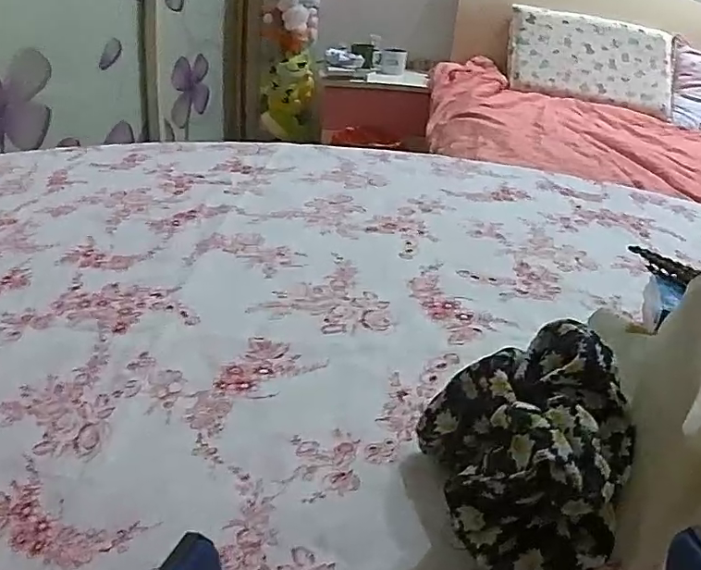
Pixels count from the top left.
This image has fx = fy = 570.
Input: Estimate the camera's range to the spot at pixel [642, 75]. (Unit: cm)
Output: The depth is 184.7 cm.
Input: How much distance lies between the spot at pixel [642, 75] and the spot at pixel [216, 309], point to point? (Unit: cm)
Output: My estimate is 210.2 cm.
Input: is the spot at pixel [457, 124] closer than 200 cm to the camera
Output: yes
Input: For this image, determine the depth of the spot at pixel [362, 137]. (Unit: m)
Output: Depth: 2.026 m.
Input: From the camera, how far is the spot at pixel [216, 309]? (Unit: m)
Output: The spot at pixel [216, 309] sits about 0.274 m away.
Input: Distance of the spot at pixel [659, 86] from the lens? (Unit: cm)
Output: Close to 184.7 cm.
